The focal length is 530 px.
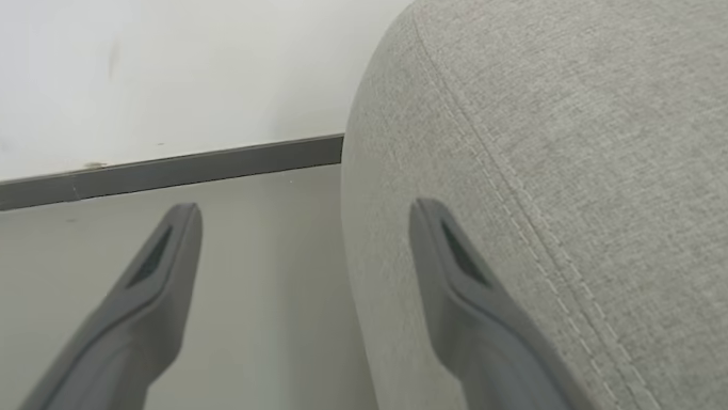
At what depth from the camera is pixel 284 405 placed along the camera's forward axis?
458 millimetres

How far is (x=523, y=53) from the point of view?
0.222m

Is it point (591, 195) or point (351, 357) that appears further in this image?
point (351, 357)

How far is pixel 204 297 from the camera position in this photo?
1.735ft

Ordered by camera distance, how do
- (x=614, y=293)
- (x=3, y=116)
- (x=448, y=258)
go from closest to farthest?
(x=448, y=258), (x=614, y=293), (x=3, y=116)

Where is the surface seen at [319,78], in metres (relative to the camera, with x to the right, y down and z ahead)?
(-0.050, -0.140, 0.584)

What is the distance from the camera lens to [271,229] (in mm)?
596

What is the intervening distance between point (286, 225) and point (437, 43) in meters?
0.381

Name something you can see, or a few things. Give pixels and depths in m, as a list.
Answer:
- dark skirting strip (21,191): 0.592 m

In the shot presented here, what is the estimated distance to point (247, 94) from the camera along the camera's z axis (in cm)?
57.7

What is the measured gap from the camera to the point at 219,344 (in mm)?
493

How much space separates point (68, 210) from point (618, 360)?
0.630m

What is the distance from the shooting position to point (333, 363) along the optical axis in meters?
0.488

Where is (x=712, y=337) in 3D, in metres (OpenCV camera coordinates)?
(0.079, 0.030, 0.134)

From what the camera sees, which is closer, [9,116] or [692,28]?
[692,28]

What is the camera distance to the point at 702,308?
138mm

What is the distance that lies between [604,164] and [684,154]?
0.020 m

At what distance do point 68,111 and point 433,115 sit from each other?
0.467 m
